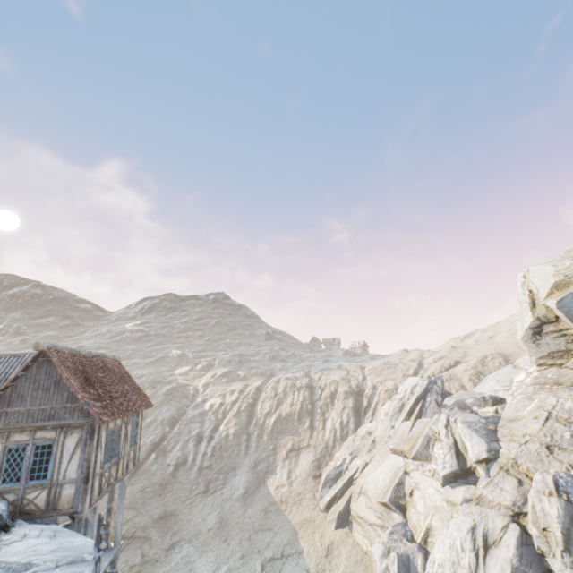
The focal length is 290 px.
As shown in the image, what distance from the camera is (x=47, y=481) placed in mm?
10484

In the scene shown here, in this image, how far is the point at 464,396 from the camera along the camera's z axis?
26281mm

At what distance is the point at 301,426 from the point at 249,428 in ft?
24.1

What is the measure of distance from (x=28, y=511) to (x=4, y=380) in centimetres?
556

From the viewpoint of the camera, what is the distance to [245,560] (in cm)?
2195

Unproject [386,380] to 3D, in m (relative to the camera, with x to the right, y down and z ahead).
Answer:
(16.58, 15.54, 47.59)

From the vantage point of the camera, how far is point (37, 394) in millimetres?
11094

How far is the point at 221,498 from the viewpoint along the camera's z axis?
94.7 ft

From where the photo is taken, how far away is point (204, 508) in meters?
27.6

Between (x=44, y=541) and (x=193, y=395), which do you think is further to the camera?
(x=193, y=395)

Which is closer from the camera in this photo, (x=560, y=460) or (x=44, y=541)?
(x=44, y=541)

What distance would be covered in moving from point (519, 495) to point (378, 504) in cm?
1047

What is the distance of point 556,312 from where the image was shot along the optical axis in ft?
65.8

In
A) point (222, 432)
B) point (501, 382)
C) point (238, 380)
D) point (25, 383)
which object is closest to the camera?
point (25, 383)

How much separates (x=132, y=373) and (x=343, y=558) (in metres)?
50.7

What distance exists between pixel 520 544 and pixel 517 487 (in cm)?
326

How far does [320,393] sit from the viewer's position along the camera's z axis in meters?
46.9

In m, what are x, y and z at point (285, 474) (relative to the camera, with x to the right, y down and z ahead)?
(-0.15, 20.71, 31.64)

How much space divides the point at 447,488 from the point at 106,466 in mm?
21711

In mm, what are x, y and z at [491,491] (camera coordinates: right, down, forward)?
(12708, 12764, 17797)

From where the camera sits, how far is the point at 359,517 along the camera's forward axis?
927 inches

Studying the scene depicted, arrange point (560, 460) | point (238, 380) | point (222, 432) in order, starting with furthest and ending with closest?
point (238, 380)
point (222, 432)
point (560, 460)

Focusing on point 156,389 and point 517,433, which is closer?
point 517,433
